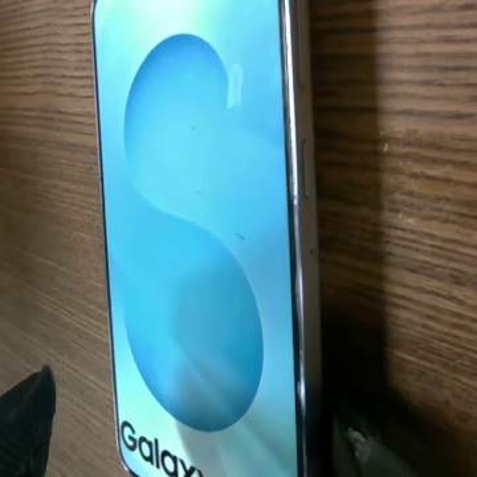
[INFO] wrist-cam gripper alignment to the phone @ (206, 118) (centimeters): right 0.4, then up 5.6
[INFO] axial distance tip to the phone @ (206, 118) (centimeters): 1.9
